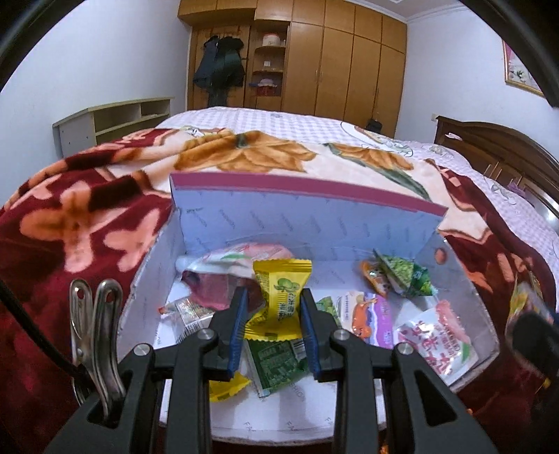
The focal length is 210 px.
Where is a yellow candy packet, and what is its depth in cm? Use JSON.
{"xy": [282, 279], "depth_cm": 11.1}
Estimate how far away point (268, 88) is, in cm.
234.8
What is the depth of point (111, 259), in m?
0.180
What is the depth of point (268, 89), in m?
2.352
